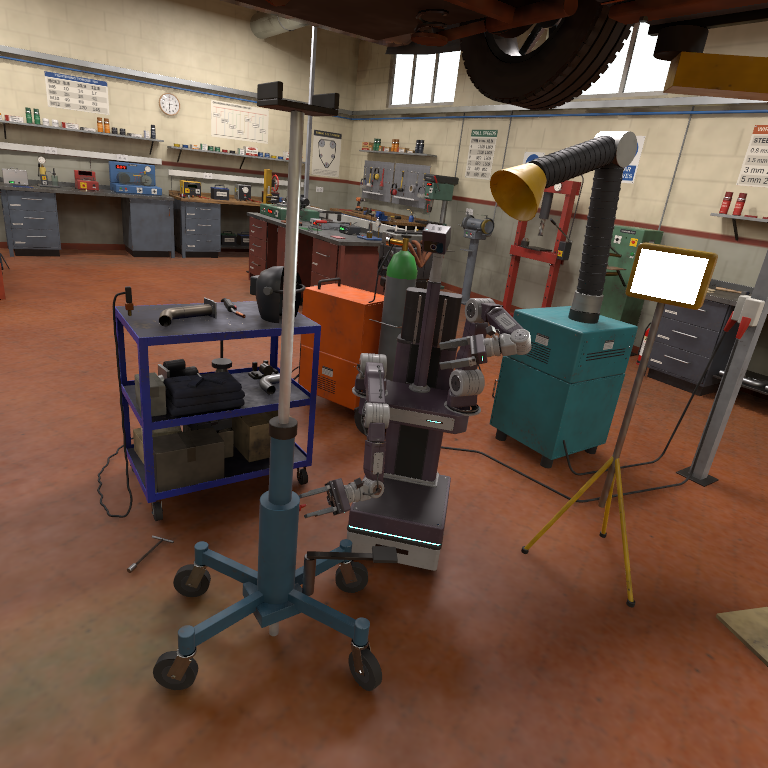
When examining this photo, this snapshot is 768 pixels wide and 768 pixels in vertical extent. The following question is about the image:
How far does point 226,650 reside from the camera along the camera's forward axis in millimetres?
1814

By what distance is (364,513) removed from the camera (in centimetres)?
221.4

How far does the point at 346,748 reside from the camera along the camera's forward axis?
1551 mm

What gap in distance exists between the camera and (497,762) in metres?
1.56

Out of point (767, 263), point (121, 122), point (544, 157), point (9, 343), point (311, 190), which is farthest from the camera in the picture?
point (311, 190)

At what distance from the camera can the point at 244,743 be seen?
5.028ft

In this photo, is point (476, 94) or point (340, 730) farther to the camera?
point (476, 94)

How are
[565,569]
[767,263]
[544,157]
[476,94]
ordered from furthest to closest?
[476,94] > [767,263] > [544,157] > [565,569]

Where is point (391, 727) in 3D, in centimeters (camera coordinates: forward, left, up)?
(162.4, -2.2, -102.8)

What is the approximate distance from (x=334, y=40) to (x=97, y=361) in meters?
7.65

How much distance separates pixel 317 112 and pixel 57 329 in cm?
427.3

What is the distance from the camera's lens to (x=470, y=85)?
7.41 meters

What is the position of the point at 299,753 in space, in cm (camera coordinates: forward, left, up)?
(152.3, 23.7, -103.7)

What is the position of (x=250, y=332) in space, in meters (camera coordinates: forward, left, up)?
(2.329, 0.573, 0.221)

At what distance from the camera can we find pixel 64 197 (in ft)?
25.49

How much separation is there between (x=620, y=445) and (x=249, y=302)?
1870 mm

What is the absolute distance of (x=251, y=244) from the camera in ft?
23.40

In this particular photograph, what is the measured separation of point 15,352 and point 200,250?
4773 mm

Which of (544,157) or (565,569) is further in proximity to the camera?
(544,157)

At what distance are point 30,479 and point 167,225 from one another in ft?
20.74

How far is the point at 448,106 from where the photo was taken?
779.7cm

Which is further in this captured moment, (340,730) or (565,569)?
(565,569)

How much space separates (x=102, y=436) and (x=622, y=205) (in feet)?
17.94
